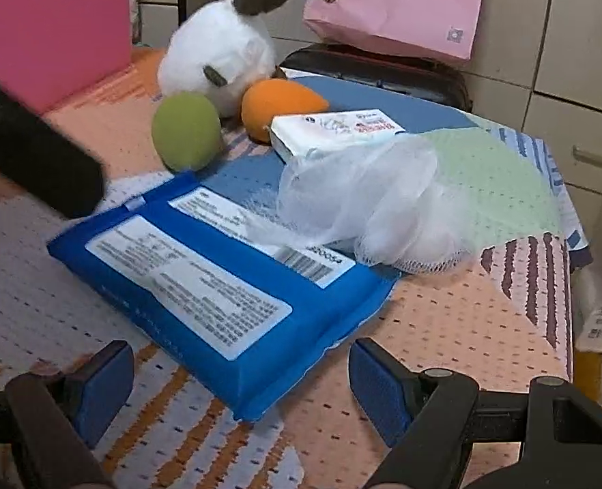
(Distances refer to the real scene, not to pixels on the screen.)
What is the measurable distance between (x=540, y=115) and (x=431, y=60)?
29.7cm

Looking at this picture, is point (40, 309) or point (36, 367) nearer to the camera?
point (36, 367)

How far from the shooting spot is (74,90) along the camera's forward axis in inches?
14.25

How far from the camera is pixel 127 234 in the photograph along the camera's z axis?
0.20 metres

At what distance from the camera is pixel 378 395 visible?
0.377 ft

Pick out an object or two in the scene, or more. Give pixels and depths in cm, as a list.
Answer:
- white plush toy [221,54]: 29.1 cm
- orange sponge [279,105]: 29.4 cm
- black case [385,74]: 85.5 cm
- pink box [30,30]: 29.0 cm
- small white tissue pack [337,132]: 28.2 cm
- green sponge [187,132]: 26.6 cm

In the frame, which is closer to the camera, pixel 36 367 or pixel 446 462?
pixel 446 462

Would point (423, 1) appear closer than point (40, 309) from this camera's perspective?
No

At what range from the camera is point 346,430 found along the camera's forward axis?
0.521 feet

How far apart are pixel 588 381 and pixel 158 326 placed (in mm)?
1147

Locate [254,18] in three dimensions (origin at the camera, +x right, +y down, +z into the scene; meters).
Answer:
(-0.026, -0.143, 0.298)

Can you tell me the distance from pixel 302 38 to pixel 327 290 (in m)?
0.98

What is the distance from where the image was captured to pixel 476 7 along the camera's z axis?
0.78 metres

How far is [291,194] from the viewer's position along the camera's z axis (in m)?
0.20

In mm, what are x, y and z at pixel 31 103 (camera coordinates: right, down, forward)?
(-190, -102, 318)

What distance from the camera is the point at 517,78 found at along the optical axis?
95.4 centimetres

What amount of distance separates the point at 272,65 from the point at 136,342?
204mm

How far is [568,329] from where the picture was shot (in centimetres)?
21.1
